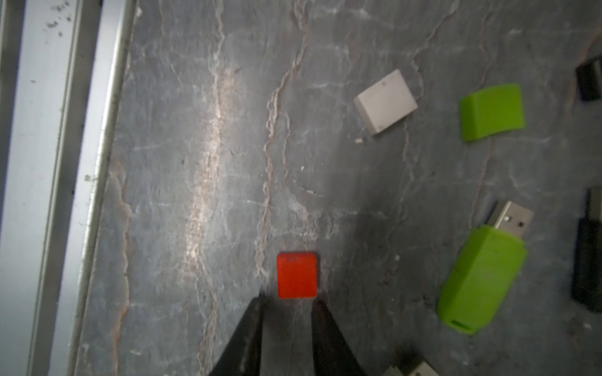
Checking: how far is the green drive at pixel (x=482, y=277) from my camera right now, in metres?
around 0.087 m
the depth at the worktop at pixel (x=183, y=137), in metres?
around 0.090 m
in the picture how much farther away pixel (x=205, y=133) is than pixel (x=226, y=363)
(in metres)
around 0.024 m
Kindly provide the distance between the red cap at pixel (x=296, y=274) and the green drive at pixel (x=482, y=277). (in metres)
around 0.077 m
